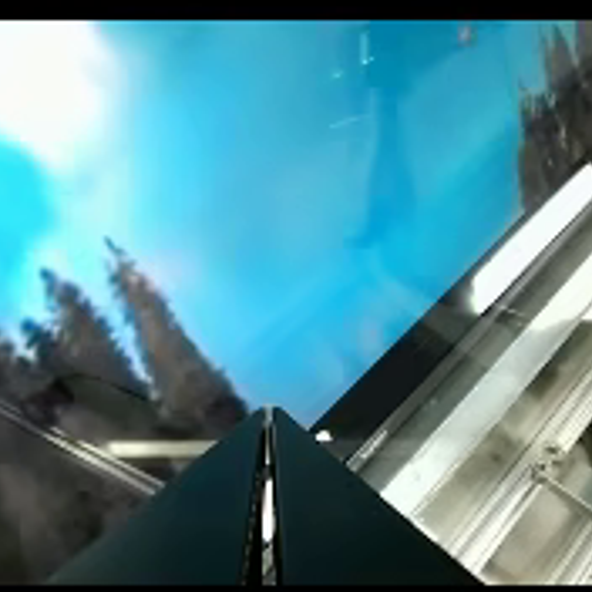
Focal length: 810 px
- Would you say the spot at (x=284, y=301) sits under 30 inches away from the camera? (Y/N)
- Y.
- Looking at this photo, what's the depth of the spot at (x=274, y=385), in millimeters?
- 496 millimeters.
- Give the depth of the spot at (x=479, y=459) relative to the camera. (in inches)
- 25.3 inches.
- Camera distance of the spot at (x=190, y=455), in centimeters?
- 45.9 centimeters.
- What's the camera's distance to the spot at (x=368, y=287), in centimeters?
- 54.3 centimeters.
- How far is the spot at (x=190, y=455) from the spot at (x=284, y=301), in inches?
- 4.3 inches.
